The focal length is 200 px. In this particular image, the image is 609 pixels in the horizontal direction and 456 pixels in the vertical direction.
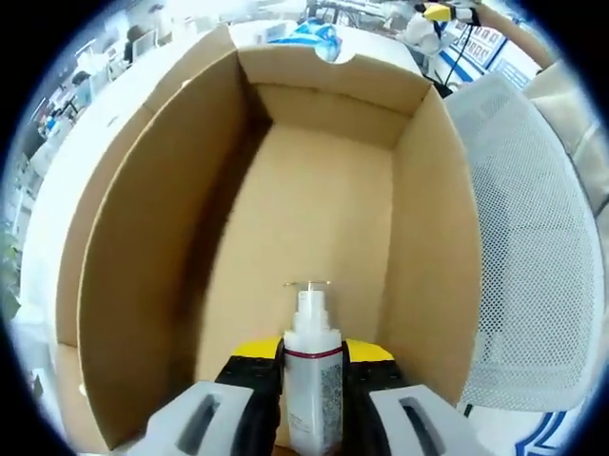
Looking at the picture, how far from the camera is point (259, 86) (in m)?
0.124

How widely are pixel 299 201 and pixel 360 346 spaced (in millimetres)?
108

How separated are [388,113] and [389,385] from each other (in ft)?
0.613

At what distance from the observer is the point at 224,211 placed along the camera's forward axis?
14.1 cm

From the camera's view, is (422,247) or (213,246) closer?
(422,247)

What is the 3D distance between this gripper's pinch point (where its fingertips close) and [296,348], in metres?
0.027

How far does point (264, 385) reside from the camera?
6.2cm

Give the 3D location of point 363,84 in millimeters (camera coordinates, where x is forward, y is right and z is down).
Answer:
(112, 38, -126)

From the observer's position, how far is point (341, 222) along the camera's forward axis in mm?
148

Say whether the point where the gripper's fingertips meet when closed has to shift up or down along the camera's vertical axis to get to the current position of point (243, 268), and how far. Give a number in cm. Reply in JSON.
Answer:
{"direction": "up", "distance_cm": 3.7}

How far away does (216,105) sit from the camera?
10.4cm

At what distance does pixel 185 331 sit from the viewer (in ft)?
0.377

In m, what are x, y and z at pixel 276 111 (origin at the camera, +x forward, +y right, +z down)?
(0.154, -0.035, -0.128)

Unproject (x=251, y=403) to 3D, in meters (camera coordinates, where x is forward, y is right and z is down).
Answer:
(0.049, -0.020, 0.051)

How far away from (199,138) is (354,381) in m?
0.158

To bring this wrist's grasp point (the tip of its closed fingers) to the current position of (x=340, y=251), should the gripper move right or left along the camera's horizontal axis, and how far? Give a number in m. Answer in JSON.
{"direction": "right", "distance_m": 0.021}

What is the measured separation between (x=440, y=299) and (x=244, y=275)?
0.390 feet

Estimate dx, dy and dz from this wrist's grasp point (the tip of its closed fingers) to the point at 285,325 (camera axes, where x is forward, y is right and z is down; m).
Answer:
(0.001, -0.016, 0.001)

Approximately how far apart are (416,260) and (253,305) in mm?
107

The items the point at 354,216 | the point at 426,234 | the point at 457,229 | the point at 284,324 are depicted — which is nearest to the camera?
the point at 457,229

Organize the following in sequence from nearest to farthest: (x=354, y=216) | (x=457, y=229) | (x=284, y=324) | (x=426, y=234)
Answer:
(x=457, y=229), (x=426, y=234), (x=284, y=324), (x=354, y=216)

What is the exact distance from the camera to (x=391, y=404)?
1.84 inches

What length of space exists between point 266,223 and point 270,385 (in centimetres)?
10.7

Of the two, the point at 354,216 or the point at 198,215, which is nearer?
the point at 198,215

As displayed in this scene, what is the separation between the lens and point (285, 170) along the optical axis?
155mm

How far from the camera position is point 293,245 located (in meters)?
0.140

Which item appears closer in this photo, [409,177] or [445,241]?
[445,241]
